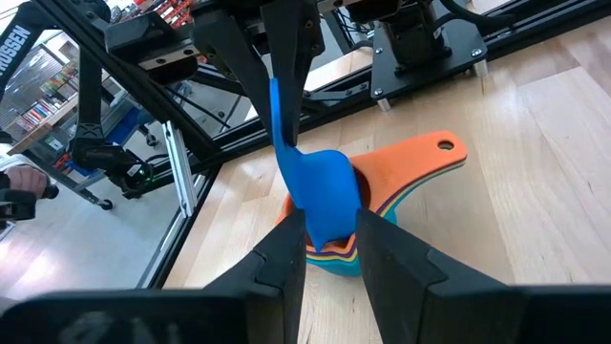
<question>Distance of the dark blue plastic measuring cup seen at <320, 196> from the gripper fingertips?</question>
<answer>72 millimeters</answer>
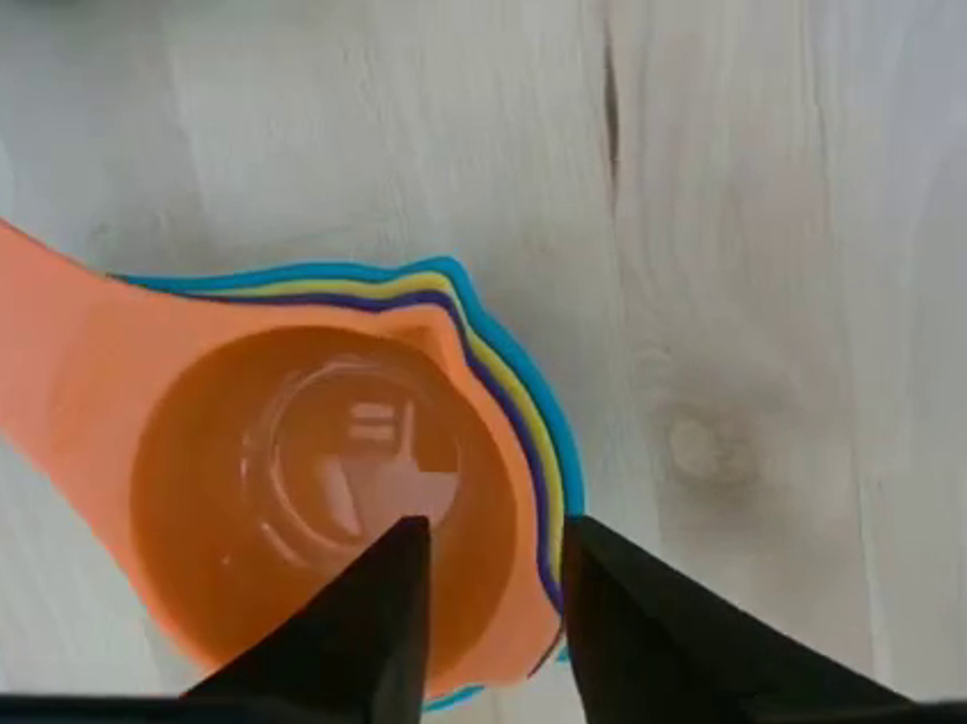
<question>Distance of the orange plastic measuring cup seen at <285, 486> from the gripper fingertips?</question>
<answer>56 millimeters</answer>
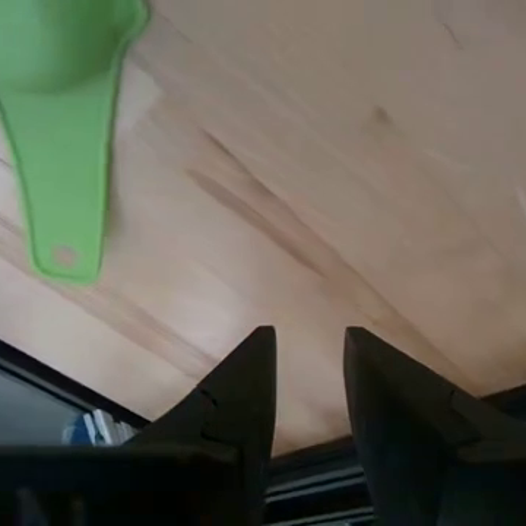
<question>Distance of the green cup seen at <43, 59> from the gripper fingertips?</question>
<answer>100 millimeters</answer>
